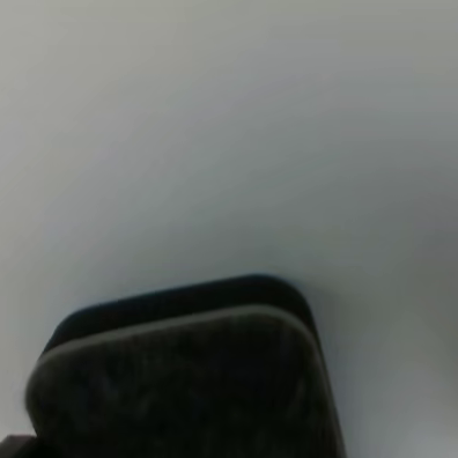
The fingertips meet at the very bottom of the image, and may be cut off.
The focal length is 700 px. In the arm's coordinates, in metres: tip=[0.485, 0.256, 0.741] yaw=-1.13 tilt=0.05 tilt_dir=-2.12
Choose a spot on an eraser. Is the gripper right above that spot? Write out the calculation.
Eraser: pixel (186, 429)
Going straight down, the gripper lands at: (291, 452)
Error right in the picture ≈ -0.018 m
Error up in the picture ≈ 0.005 m
Picture right, in the arm's axes = (cos(yaw), sin(yaw)) = (cos(-1.13), sin(-1.13)) = (0.427, -0.904)
Picture up, in the arm's axes = (-sin(yaw), cos(yaw)) = (0.904, 0.427)
Move = error right * picture right + error up * picture up = -0.018 * (0.427, -0.904) + 0.005 * (0.904, 0.427) = (-0.003, 0.018) m
New position = tip + move = (0.485, 0.256) + (-0.003, 0.018) = (0.482, 0.274) m
Distance to move = sqrt((-0.003)^2 + 0.018^2) = 0.018 m
Lined up (within 0.02 m)? 0.018 < 0.02, so yes
